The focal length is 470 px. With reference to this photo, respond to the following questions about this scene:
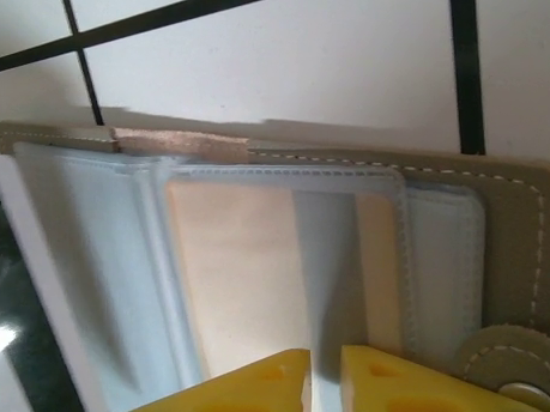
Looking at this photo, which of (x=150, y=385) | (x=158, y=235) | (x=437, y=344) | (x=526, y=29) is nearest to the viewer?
(x=526, y=29)

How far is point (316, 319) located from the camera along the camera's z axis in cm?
9.3

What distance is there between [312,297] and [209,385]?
2.6cm

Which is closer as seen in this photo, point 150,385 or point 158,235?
point 158,235

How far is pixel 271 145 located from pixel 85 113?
0.067m

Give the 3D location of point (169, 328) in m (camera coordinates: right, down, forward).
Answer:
(-0.027, 0.031, 0.124)

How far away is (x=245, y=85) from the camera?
0.096 metres

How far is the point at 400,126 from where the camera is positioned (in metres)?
0.077

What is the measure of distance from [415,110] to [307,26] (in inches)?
0.97

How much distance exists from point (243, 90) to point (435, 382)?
2.53 inches

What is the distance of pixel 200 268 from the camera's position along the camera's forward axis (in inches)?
4.27

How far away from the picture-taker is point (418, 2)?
69 mm

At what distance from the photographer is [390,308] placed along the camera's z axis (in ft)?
0.274

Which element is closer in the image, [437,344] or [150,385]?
[437,344]

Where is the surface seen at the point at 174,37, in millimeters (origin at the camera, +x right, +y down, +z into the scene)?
(-22, -36, 104)

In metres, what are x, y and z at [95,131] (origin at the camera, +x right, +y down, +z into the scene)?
(-0.048, -0.020, 0.130)

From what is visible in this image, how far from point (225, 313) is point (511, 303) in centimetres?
6.1

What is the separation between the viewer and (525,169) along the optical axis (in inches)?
2.59

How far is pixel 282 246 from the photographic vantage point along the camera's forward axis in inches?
3.64

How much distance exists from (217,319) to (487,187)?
68mm

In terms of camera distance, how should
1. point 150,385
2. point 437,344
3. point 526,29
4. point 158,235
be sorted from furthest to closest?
point 150,385 > point 158,235 > point 437,344 > point 526,29

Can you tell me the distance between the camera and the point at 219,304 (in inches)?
4.27

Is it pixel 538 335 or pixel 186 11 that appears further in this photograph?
pixel 186 11
